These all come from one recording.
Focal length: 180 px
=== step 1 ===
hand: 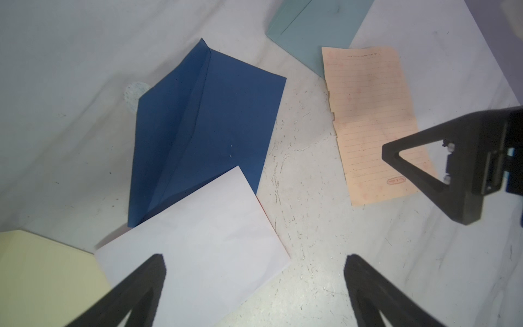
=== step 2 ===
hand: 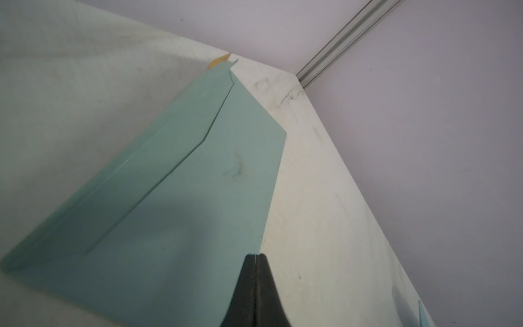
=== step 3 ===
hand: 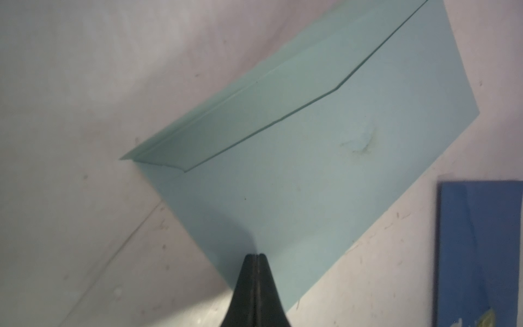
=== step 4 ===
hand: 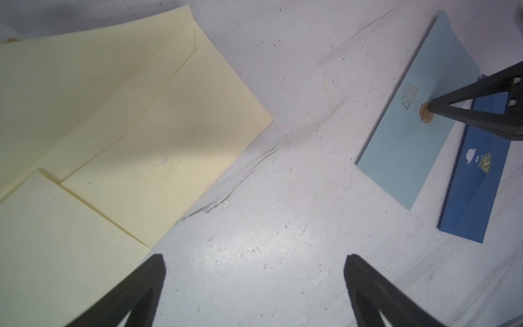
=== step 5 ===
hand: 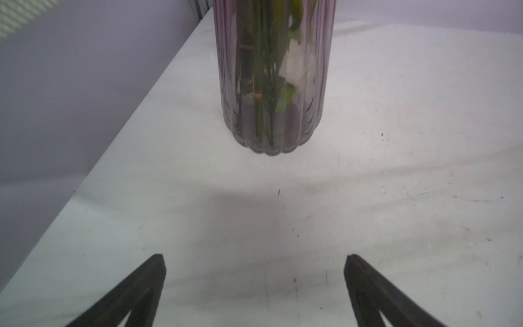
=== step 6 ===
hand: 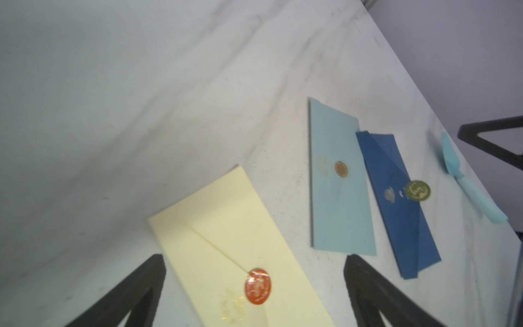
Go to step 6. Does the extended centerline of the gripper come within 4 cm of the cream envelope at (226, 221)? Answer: no
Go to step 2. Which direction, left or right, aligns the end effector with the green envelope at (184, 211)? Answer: left
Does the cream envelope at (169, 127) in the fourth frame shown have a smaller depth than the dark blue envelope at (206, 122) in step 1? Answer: yes
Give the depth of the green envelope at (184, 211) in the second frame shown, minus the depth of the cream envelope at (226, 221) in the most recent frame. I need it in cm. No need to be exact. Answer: -8 cm
